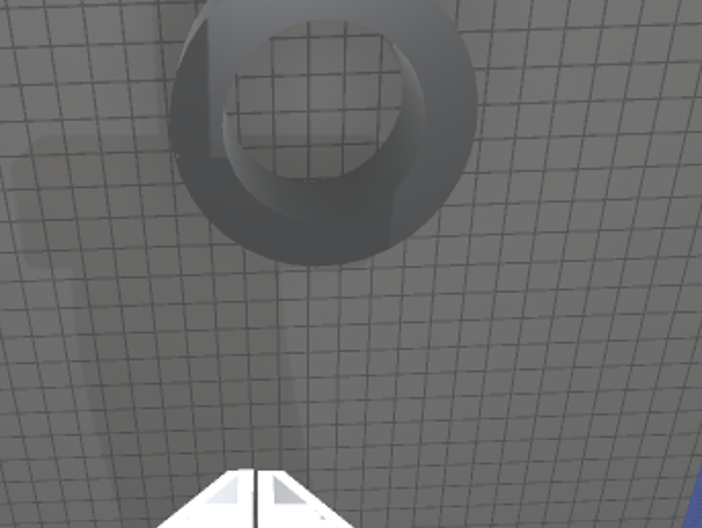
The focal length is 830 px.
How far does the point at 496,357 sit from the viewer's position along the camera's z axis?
428 mm

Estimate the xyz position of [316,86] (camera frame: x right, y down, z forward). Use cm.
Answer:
(-1.5, -7.4, 35.8)

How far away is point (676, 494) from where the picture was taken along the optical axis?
48.2 cm

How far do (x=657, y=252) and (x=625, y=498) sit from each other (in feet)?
0.50

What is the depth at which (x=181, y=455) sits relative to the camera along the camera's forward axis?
16.97 inches

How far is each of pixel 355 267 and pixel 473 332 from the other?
72 millimetres

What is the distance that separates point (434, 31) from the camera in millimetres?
308

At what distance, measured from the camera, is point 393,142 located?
0.36m

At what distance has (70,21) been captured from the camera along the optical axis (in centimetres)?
33.4

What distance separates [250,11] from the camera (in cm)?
29.6

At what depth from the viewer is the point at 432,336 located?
1.372 feet

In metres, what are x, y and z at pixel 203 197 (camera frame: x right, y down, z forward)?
(-0.058, -0.026, 0.322)

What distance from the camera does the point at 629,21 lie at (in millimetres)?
365

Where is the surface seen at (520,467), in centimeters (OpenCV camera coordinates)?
(9.3, 11.3, 46.1)
